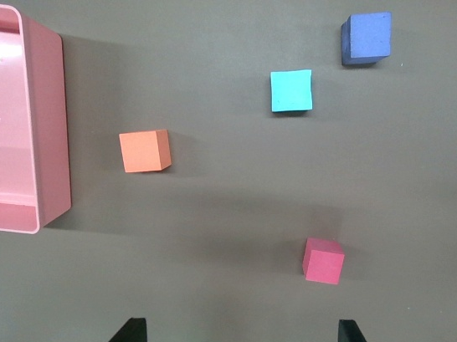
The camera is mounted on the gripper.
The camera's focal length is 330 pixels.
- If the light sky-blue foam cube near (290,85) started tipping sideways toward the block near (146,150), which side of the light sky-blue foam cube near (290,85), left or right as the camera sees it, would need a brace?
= left
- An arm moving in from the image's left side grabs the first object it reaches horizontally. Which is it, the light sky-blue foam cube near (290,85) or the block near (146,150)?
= the block
